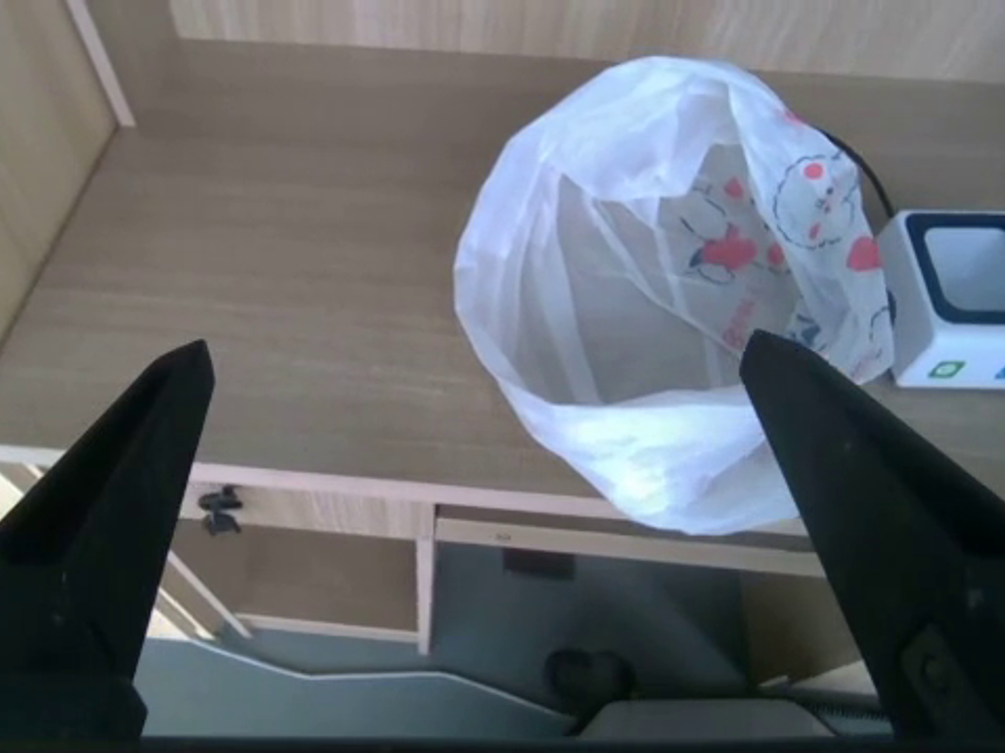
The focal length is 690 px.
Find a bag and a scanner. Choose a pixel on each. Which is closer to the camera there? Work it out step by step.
Bag: at (660, 272), depth ≈ 52.5 cm
Scanner: at (980, 300), depth ≈ 44.5 cm
Comparison: 44.5 < 52.5
Answer: scanner
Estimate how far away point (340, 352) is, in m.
0.483
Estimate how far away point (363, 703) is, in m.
1.022
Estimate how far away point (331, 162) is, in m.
0.593
